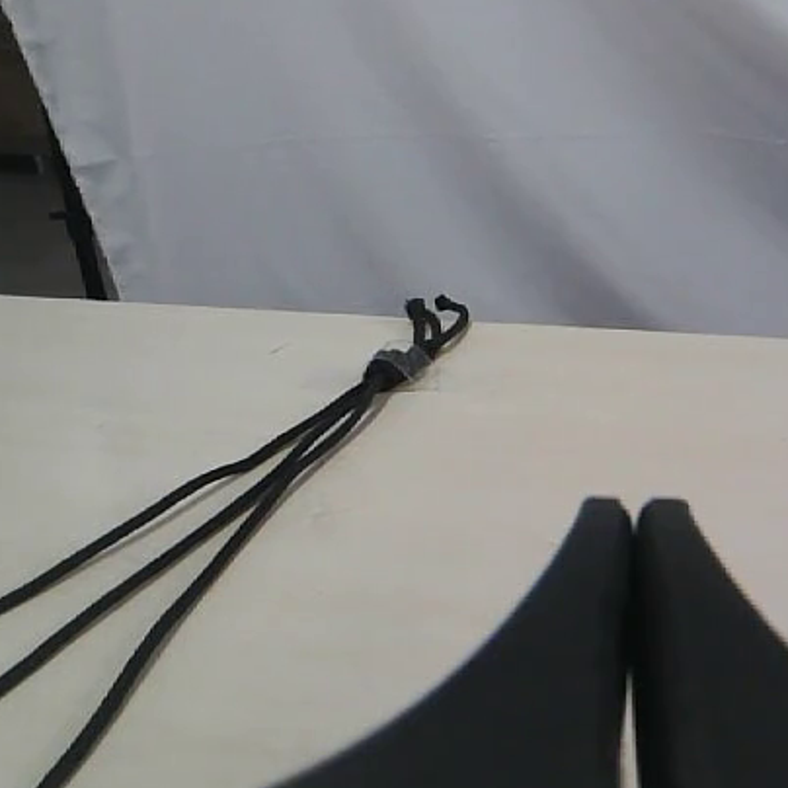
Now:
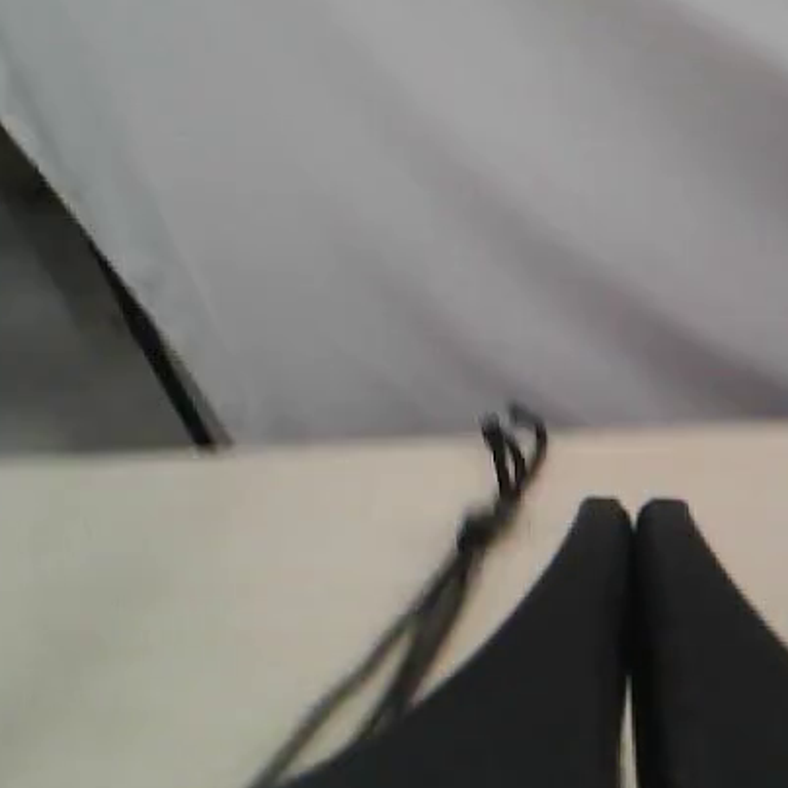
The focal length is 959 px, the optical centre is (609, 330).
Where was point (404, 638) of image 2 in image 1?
[291, 445]
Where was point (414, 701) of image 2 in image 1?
[292, 481]
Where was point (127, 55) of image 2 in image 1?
out of view
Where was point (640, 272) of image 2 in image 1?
[581, 203]
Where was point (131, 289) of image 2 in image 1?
[76, 169]
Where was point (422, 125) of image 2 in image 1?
[396, 26]
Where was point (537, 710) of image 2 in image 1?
on the gripper
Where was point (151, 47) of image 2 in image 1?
out of view
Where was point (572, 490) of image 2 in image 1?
[483, 359]
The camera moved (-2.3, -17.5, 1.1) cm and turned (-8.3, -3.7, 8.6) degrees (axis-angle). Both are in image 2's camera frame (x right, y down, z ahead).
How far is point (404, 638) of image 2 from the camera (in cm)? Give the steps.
In image 1: (291, 445)
Lens distortion: small
With the camera's turn undone = (291, 445) rotated by (8.3, 3.7, -8.6) degrees = (371, 345)
Parallax in y = 345 - 638 = -293 px
Pixels from centre = 345 - 330 = 15 px
Depth = (focal length * move down - pixels from centre * move ahead) / parallax = (959 * (-17.5) - 15 * 1.1) / (-293) = (-16782.5 - 16.5) / (-293) = -16799 / (-293) = 57.3 cm
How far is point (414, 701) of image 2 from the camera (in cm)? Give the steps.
In image 1: (292, 481)
Lens distortion: small
With the camera's turn undone = (292, 481) rotated by (8.3, 3.7, -8.6) degrees = (378, 379)
Parallax in y = 379 - 701 = -322 px
Pixels from centre = 379 - 330 = 49 px
Depth = (focal length * move down - pixels from centre * move ahead) / parallax = (959 * (-17.5) - 49 * 1.1) / (-322) = (-16782.5 - 53.9) / (-322) = -16836.4 / (-322) = 52.3 cm
